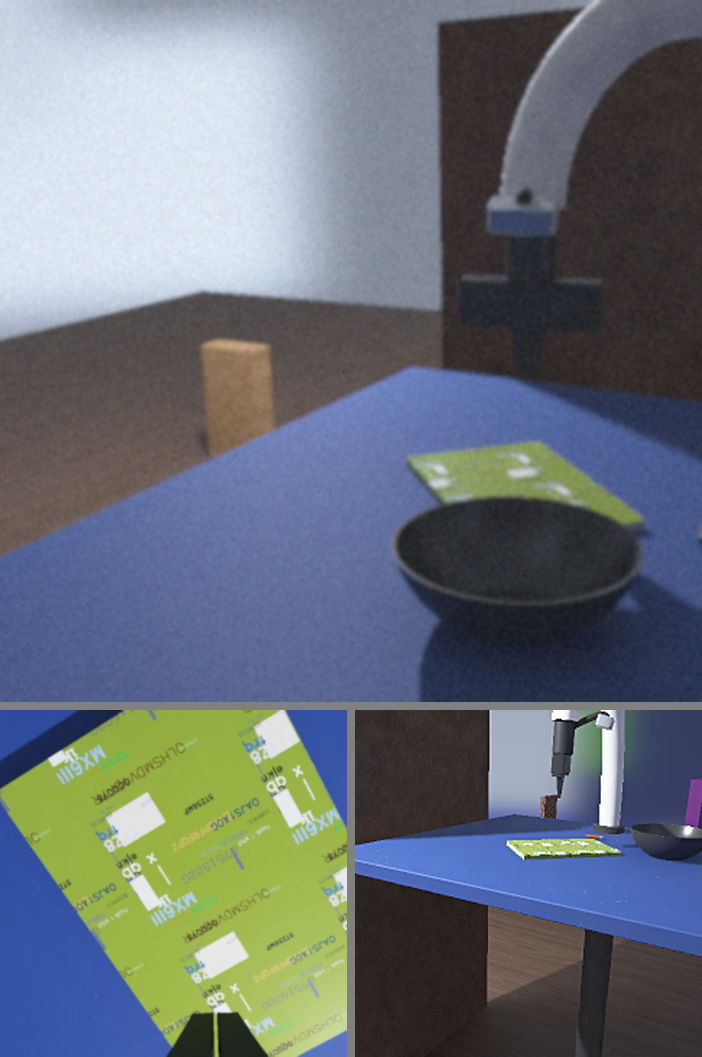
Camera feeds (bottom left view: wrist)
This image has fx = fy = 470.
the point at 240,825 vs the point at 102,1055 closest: point at 240,825
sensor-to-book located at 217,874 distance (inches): 10.3
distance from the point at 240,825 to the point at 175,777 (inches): 1.7
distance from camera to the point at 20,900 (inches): 11.1
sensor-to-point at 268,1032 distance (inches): 11.2
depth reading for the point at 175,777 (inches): 9.8
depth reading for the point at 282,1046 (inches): 11.2
